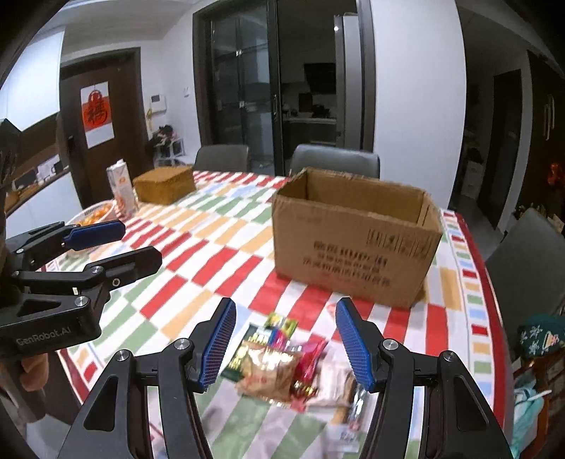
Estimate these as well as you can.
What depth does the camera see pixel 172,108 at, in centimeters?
176.1 cm
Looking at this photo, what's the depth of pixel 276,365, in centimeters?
19.7 cm
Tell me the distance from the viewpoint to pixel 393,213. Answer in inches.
14.3 in
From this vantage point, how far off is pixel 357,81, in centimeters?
113.5 cm
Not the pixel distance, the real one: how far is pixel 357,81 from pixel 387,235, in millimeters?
1466 mm
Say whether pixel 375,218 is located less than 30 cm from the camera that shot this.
Yes
